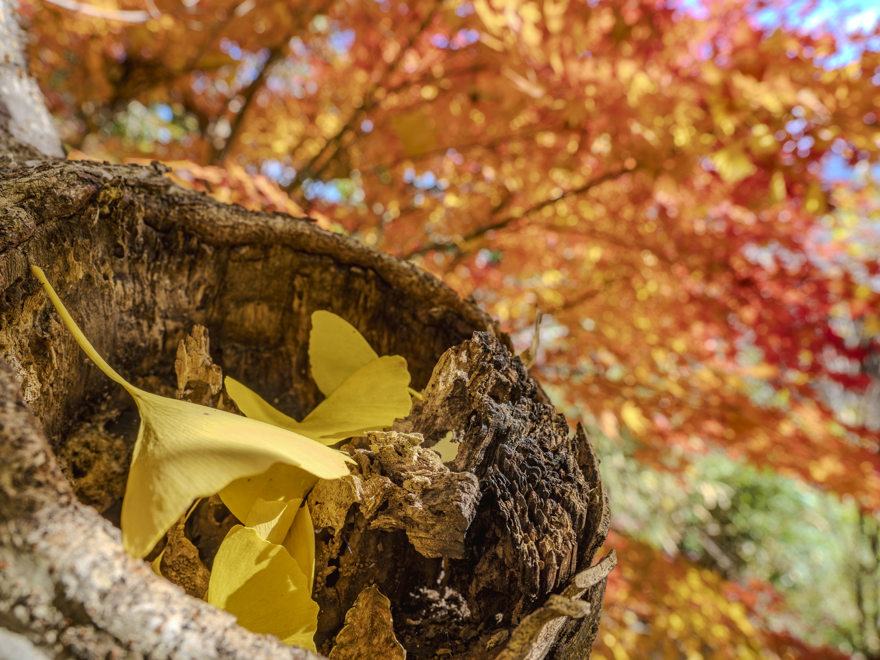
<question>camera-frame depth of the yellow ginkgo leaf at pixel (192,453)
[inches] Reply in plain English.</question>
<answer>In camera coordinates, the yellow ginkgo leaf at pixel (192,453) has a depth of 5.0 in.</answer>
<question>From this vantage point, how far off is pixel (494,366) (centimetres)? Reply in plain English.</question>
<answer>The depth of pixel (494,366) is 17.9 cm.</answer>
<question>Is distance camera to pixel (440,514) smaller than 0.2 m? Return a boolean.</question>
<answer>True</answer>
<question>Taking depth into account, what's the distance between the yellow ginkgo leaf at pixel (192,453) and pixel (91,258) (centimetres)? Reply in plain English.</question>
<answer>Measured in 3D, the distance from the yellow ginkgo leaf at pixel (192,453) to pixel (91,258) is 9.6 cm.</answer>
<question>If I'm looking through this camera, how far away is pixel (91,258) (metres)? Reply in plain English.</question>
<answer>Relative to the camera, pixel (91,258) sits at a depth of 0.183 m.</answer>
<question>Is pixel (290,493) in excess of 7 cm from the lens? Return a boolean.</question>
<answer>True</answer>
